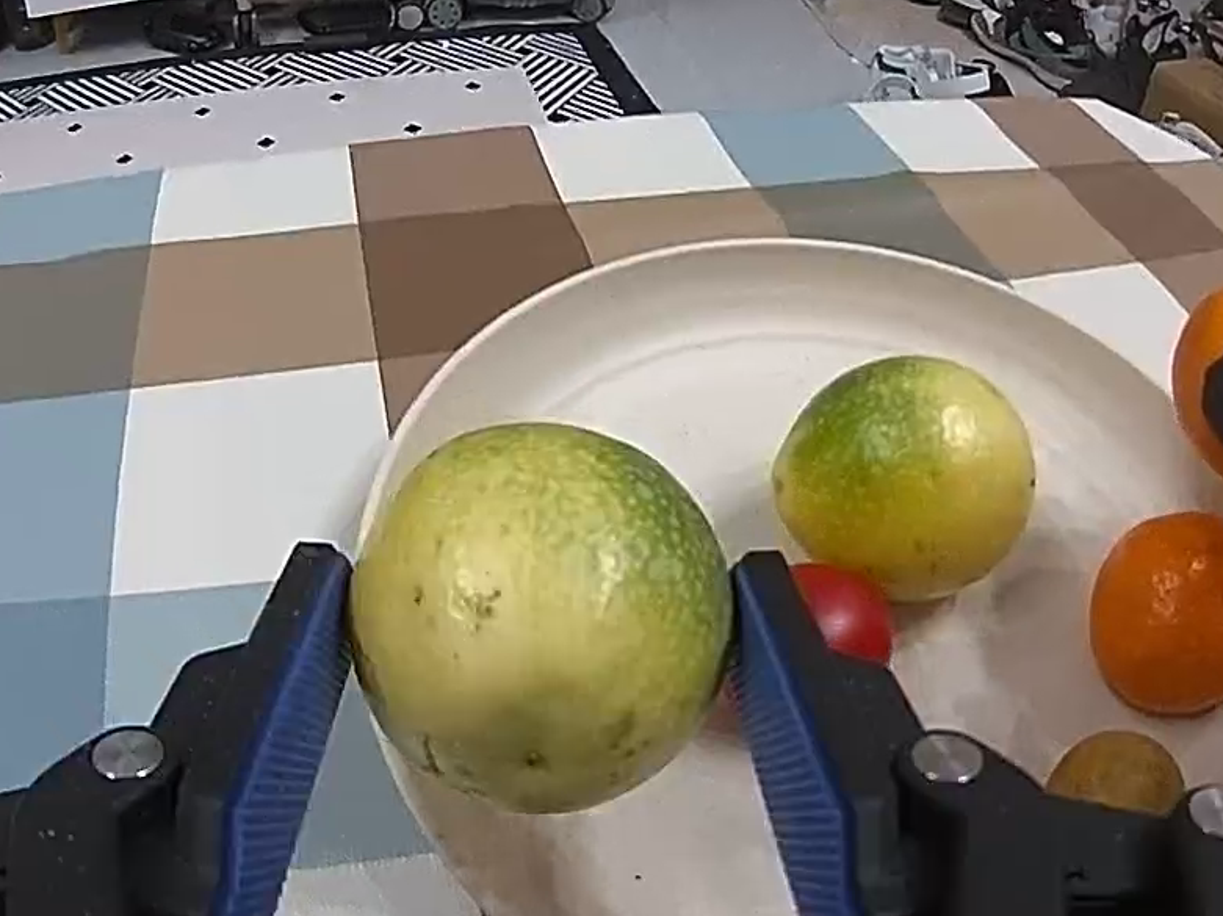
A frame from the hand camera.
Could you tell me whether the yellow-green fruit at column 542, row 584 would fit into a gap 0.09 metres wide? yes
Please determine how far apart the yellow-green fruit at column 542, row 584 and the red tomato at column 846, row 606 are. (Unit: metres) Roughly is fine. 0.08
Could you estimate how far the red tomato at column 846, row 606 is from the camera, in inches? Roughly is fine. 6
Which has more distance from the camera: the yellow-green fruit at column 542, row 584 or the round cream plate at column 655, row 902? round cream plate
